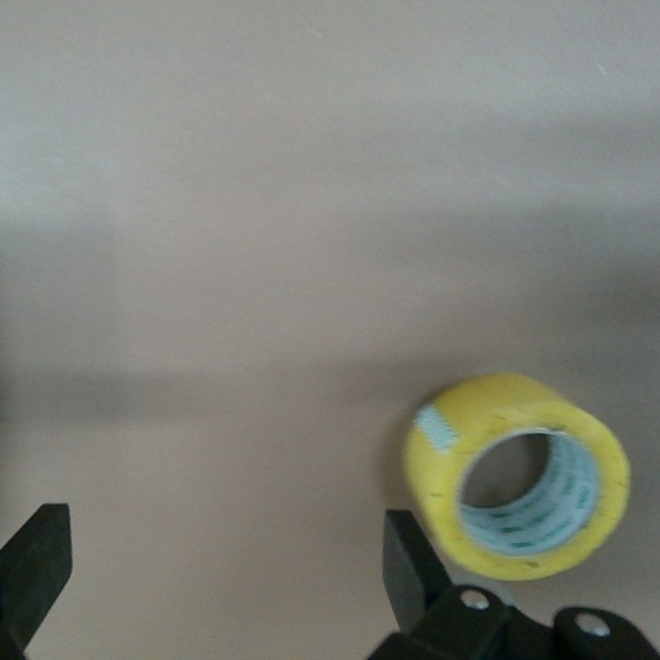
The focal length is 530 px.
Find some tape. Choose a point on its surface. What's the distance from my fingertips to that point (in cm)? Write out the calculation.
Where the fingertips would meet: at (228, 537), depth ≈ 16.4 cm
Tape: at (534, 536), depth ≈ 31.5 cm
Forward = object depth - fingertip depth = 31.5 - 16.4 = 15.1 cm
Right of the fingertips ≈ 17.3 cm
Down from the fingertips ≈ 5.7 cm
Distance = sqrt(forward^2 + right^2 + down^2) = sqrt(15.1^2 + 17.3^2 + 5.7^2) = 23.7 cm
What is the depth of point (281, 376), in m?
0.326
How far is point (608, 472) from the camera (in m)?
0.285
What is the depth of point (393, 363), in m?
0.324
